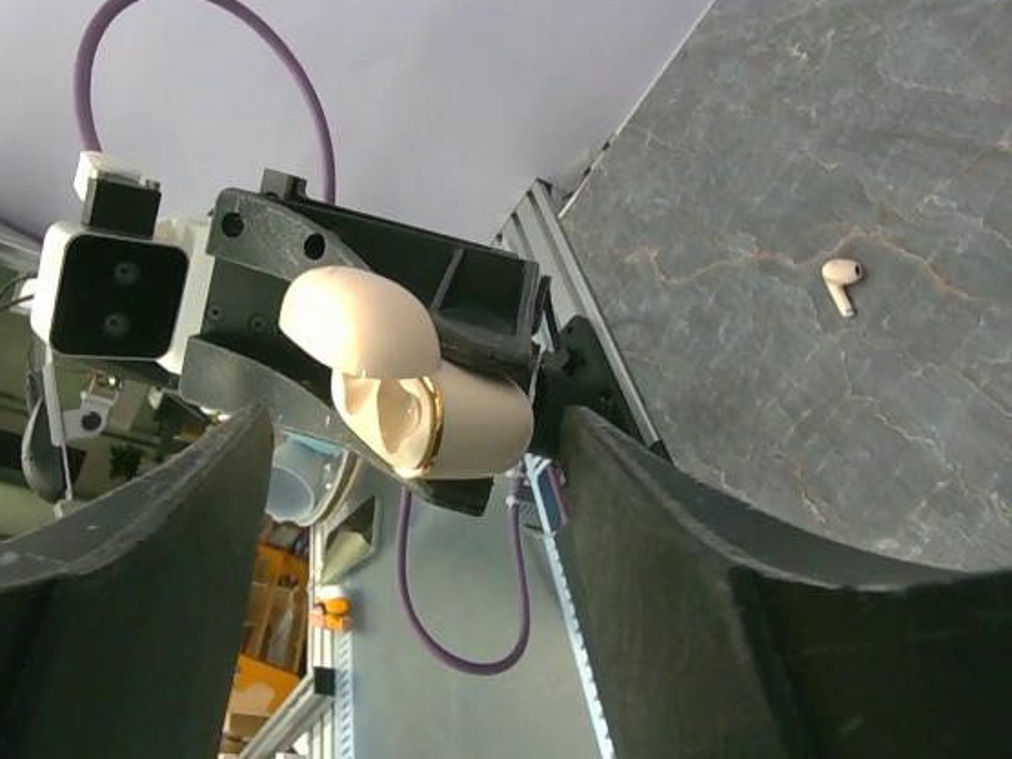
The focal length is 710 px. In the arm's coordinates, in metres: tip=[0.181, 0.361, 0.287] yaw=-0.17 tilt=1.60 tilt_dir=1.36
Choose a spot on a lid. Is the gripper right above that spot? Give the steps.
Lid: at (350, 317)
Spot straight below the gripper: (416, 422)
Offset right in the picture ≈ 0.015 m, after correcting for the viewing angle (in raw pixels, the point is left of the landing spot)
Offset up in the picture ≈ 0.007 m
Picture right, in the arm's axes = (cos(yaw), sin(yaw)) = (cos(-0.17), sin(-0.17)) = (0.986, -0.169)
Picture up, in the arm's axes = (-sin(yaw), cos(yaw)) = (0.169, 0.986)
Move = offset right × picture right + offset up × picture up = 0.015 × (0.986, -0.169) + 0.007 × (0.169, 0.986) = (0.016, 0.004) m
New position = tip + move = (0.181, 0.361) + (0.016, 0.004) = (0.197, 0.365) m
Length of the move = √(0.016² + 0.004²) = 0.016 m
Lined up (within 0.02 m)? 0.016 < 0.02, so yes
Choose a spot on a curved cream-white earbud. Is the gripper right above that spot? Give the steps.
Curved cream-white earbud: at (839, 272)
Spot straight below the gripper: (416, 422)
Offset right in the picture ≈ 0.002 m
Offset up in the picture ≈ 0.192 m
Picture right, in the arm's axes = (cos(yaw), sin(yaw)) = (cos(-0.17), sin(-0.17)) = (0.986, -0.169)
Picture up, in the arm's axes = (-sin(yaw), cos(yaw)) = (0.169, 0.986)
Move = offset right × picture right + offset up × picture up = 0.002 × (0.986, -0.169) + 0.192 × (0.169, 0.986) = (0.034, 0.189) m
New position = tip + move = (0.181, 0.361) + (0.034, 0.189) = (0.215, 0.550) m
Length of the move = √(0.034² + 0.189²) = 0.192 m
Lined up (within 0.02 m)? 0.192 ≥ 0.02, so no
